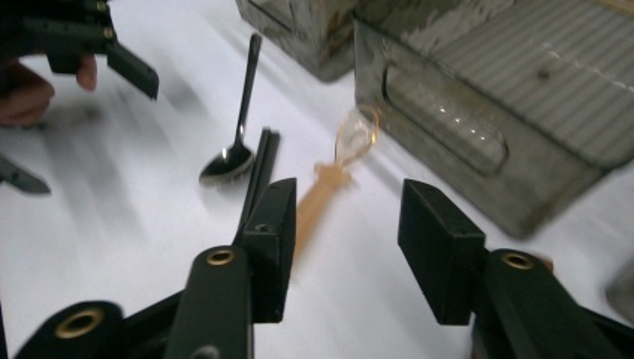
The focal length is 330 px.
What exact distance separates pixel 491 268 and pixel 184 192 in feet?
0.681

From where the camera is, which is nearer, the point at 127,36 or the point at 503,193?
the point at 503,193

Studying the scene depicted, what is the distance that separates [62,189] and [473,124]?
0.929 feet

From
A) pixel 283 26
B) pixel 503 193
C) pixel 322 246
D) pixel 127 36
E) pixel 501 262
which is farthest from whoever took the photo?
pixel 127 36

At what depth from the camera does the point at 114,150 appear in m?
0.258

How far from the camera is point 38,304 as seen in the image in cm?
19.6

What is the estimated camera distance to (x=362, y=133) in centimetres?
23.7

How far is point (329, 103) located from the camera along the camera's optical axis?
0.848 feet

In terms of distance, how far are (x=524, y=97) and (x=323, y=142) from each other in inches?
5.98

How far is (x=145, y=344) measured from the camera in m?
0.062

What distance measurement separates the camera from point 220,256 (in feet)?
0.228

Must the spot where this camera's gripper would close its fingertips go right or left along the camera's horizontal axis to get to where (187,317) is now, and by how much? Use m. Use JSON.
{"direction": "left", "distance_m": 0.030}

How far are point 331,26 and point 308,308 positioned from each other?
7.33 inches

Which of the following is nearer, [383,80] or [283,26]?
[383,80]

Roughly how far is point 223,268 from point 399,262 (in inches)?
5.50

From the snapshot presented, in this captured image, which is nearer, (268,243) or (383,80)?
(268,243)

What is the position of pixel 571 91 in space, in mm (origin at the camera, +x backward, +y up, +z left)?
(-237, 64, -187)

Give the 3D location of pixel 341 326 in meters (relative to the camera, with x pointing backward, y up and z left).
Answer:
(-0.170, -0.077, -0.013)

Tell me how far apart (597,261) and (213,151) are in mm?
249

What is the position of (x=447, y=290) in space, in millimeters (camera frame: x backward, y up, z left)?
(-75, -26, -30)

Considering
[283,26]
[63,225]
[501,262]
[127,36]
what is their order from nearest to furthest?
[501,262], [63,225], [283,26], [127,36]

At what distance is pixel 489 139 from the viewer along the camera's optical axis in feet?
0.513

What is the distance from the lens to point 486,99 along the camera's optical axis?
0.143 metres

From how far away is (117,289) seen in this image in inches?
7.69

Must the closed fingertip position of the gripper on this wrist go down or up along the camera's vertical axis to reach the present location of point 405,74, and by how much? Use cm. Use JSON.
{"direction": "up", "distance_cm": 6.5}

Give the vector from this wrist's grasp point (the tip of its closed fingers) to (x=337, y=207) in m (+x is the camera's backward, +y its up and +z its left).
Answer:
(-0.096, -0.011, -0.004)

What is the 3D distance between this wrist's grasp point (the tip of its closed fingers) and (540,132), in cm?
8.7
